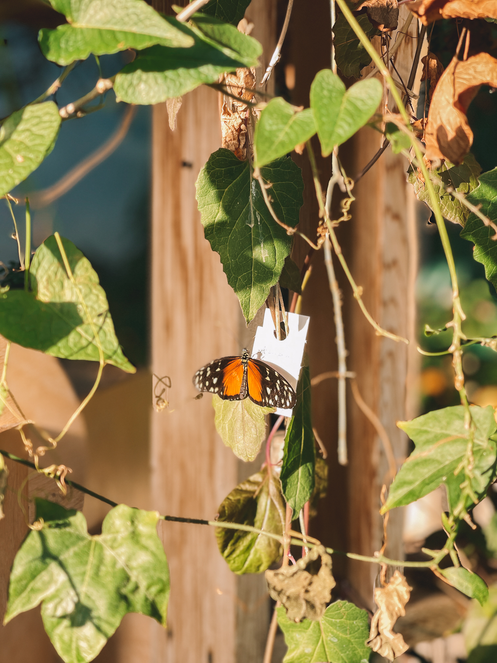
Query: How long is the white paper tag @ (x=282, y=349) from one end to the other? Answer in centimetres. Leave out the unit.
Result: 8.2
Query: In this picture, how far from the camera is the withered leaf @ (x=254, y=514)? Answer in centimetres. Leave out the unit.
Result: 45.2
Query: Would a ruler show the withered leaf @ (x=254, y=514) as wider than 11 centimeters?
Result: no
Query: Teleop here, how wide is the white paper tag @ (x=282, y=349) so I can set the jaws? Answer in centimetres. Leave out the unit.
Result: 3.9
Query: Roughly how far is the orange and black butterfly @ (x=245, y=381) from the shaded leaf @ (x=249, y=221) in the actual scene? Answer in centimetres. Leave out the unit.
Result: 11.7
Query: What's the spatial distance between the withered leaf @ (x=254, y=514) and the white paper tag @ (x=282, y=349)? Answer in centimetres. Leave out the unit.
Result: 15.7
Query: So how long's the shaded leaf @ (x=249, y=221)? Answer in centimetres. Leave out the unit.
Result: 11.0
